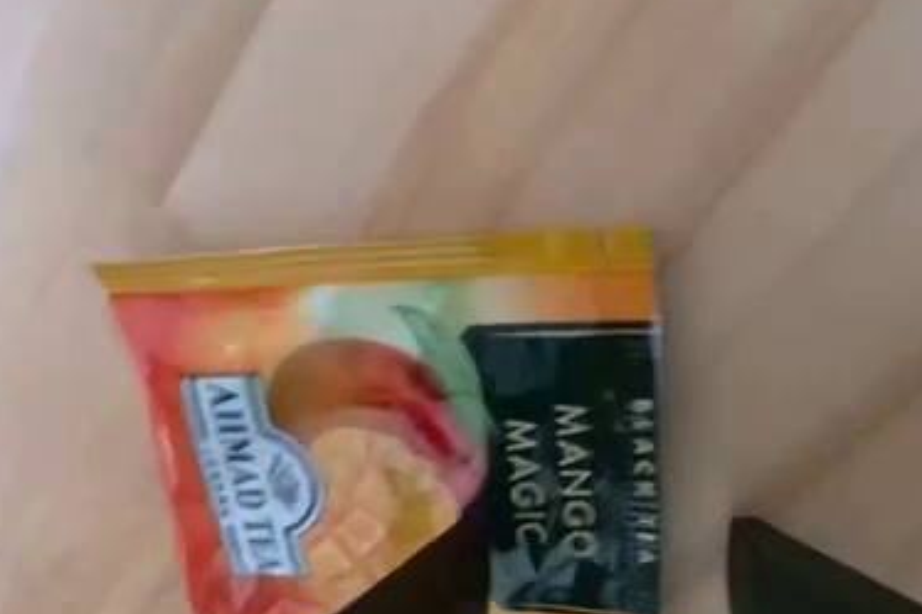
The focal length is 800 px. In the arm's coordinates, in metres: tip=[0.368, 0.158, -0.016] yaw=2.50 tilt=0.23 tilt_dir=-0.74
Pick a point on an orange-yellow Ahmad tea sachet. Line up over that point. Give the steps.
Orange-yellow Ahmad tea sachet: at (378, 376)
Going straight down, the gripper lands at: (615, 560)
Offset right in the picture ≈ -0.029 m
Offset up in the picture ≈ 0.027 m
Picture right, in the arm's axes = (cos(yaw), sin(yaw)) = (cos(2.50), sin(2.50)) = (-0.801, 0.598)
Picture up, in the arm's axes = (-sin(yaw), cos(yaw)) = (-0.598, -0.801)
Move = offset right × picture right + offset up × picture up = -0.029 × (-0.801, 0.598) + 0.027 × (-0.598, -0.801) = (0.007, -0.039) m
New position = tip + move = (0.368, 0.158) + (0.007, -0.039) = (0.375, 0.119) m
Distance to move = √(0.007² + (-0.039)²) = 0.040 m
Lined up to begin with (within 0.02 m)? 0.040 ≥ 0.02, so no
